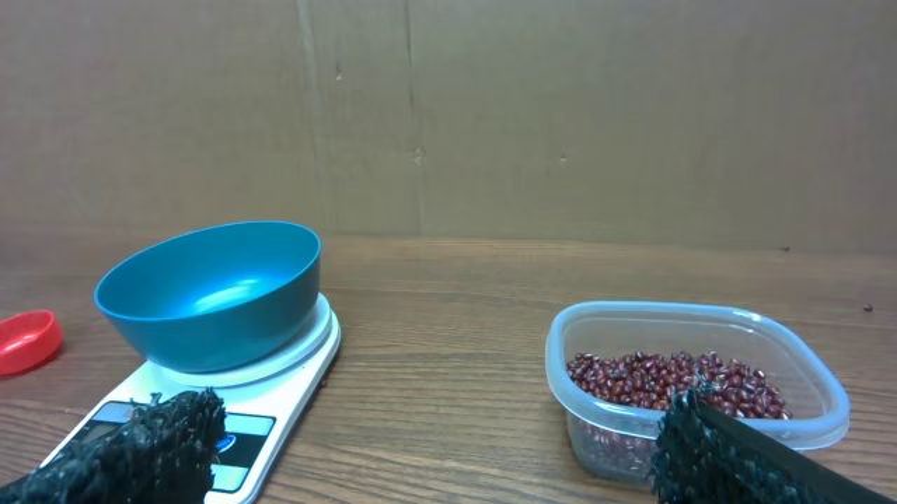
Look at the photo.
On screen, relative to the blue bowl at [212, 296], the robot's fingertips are lower.
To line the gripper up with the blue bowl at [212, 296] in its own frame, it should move 8.7 in left and 5.8 in down.
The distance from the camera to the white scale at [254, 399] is 13.2 in.
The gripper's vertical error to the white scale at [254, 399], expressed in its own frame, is 6.6 in down.
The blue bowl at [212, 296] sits 15.8 in from the gripper's fingertips.
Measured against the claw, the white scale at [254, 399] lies left.
